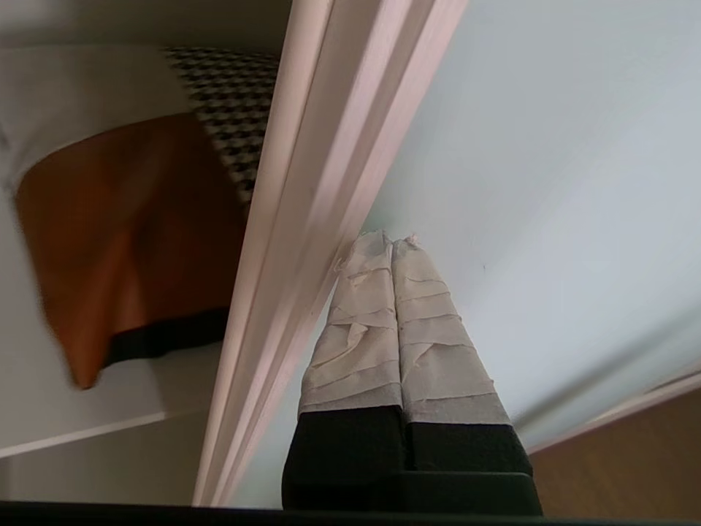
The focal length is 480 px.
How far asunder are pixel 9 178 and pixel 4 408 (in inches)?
8.43

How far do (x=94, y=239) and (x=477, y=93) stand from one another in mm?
366

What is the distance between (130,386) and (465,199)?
0.38m

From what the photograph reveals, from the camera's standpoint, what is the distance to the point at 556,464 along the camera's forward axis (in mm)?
1152

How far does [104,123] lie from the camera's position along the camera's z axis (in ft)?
1.55

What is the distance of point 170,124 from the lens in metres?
0.48

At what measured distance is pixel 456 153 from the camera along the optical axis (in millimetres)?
157

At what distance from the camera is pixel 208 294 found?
1.502 ft

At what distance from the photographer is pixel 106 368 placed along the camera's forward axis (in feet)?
1.41

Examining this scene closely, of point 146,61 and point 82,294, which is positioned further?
point 146,61

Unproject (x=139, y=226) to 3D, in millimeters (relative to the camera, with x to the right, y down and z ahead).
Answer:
(-188, -33, 417)

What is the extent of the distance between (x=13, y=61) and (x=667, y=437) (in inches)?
63.42

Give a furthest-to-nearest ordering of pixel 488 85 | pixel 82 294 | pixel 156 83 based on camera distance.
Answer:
pixel 156 83 > pixel 82 294 > pixel 488 85

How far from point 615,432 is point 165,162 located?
130.3 centimetres

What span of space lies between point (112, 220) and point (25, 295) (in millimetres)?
129

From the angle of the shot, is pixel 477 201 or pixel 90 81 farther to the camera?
pixel 90 81

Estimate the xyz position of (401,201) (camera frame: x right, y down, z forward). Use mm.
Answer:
(18, -21, 166)

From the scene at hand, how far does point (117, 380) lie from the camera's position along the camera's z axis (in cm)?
42.7

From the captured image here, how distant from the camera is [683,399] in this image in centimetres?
137.2

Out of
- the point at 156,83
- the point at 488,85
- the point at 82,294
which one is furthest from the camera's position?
the point at 156,83

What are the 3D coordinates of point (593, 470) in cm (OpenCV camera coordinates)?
(60.1, 51.3, 116.9)

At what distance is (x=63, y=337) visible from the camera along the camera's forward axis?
1.192ft

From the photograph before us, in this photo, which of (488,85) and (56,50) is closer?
(488,85)
